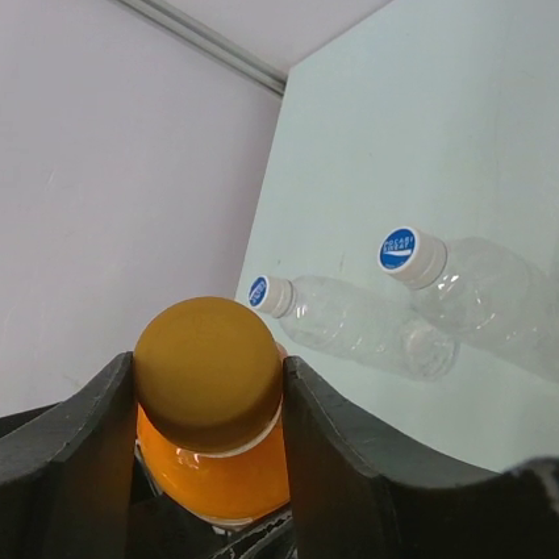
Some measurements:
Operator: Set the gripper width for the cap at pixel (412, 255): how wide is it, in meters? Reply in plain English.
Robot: Roughly 0.036m.
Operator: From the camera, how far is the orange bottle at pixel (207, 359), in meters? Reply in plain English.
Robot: Approximately 0.133m.
